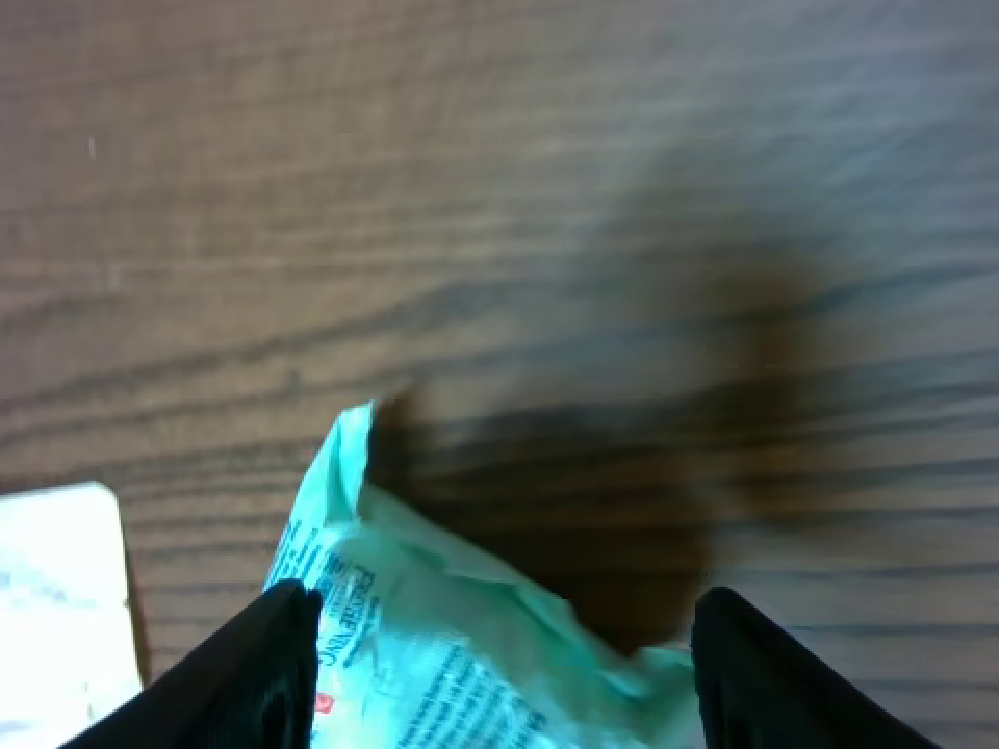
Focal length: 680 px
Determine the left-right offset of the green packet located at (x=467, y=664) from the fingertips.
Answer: Left: 0.8 centimeters
